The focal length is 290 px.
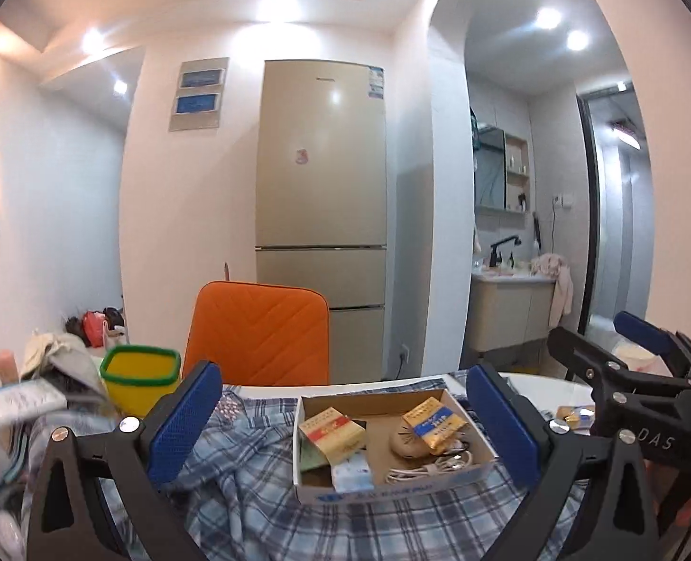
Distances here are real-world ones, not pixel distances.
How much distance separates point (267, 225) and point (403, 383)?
30.11 inches

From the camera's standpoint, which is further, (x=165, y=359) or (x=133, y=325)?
(x=133, y=325)

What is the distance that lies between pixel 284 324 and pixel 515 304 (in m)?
1.377

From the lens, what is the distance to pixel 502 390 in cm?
8.4

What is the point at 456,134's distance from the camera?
1.224 m

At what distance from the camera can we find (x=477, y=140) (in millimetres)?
1328

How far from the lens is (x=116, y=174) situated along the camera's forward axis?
7.904 ft

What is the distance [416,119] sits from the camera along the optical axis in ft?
4.409

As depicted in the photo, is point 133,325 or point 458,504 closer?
point 458,504

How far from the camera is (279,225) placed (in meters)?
1.060

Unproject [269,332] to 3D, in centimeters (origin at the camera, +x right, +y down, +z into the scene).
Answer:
(-16.1, 11.1, 59.4)

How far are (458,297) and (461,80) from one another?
1.149 meters

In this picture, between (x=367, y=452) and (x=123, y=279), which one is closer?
(x=367, y=452)

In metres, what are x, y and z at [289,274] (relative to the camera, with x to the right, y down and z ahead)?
(-0.214, -0.024, 1.096)

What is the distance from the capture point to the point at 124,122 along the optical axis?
2205mm

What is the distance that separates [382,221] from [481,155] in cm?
113.9

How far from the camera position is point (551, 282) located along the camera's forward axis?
4.885ft
